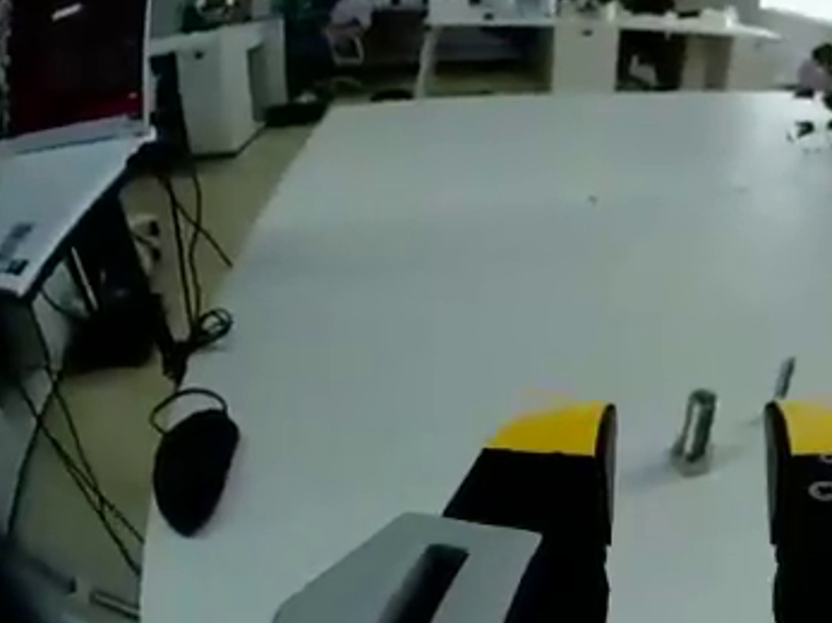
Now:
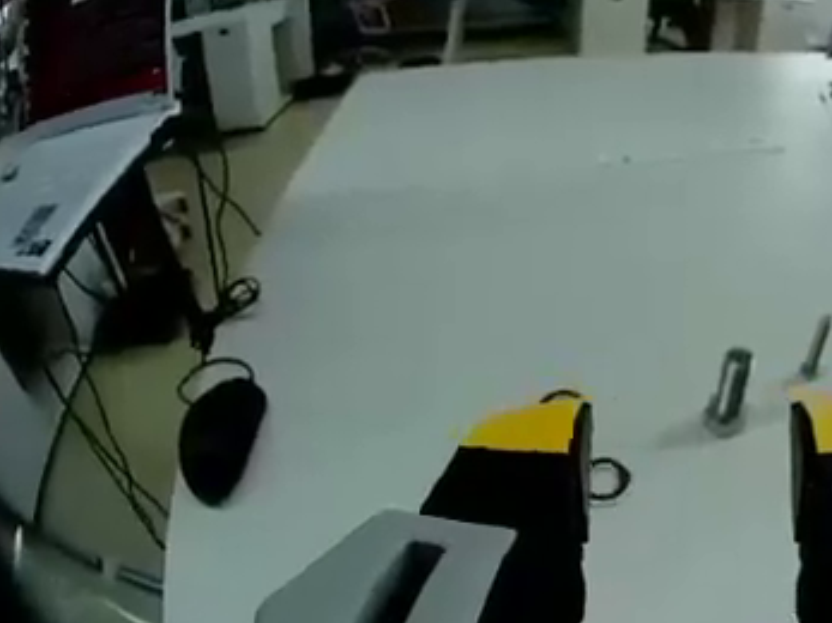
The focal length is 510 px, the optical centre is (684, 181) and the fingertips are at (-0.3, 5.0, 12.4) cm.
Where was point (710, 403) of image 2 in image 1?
[676, 443]
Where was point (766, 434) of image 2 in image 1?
[733, 470]
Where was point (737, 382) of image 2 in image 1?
[702, 422]
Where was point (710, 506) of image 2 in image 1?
[681, 541]
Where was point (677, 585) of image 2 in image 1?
[652, 616]
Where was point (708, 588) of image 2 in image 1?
[683, 617]
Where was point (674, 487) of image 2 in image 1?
[645, 524]
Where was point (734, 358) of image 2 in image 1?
[699, 399]
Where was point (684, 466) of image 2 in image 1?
[653, 503]
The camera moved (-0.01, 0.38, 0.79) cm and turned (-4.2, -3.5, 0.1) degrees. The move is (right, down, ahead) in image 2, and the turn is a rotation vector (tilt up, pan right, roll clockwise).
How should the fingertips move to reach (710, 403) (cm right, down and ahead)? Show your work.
Same point in image 1: (676, 443)
Lens distortion: too large to triangulate
Depth ≈ 33.1 cm
Right of the camera ≈ 1.9 cm
Down from the camera ≈ 15.5 cm
Offset = (right, down, depth) - fingertips = (1.9, 15.5, 33.1) - (-0.3, 5.0, 12.4) = (2.2, 10.5, 20.7) cm
Would closing now pinch that exact spot? no
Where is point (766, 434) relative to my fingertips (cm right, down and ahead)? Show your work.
Same point in image 1: (733, 470)
Lens distortion: too large to triangulate
Depth ≈ 32.0 cm
Right of the camera ≈ 5.7 cm
Down from the camera ≈ 17.6 cm
Offset = (right, down, depth) - fingertips = (5.7, 17.6, 32.0) - (-0.3, 5.0, 12.4) = (6.0, 12.6, 19.6) cm
Would closing now pinch that exact spot? no
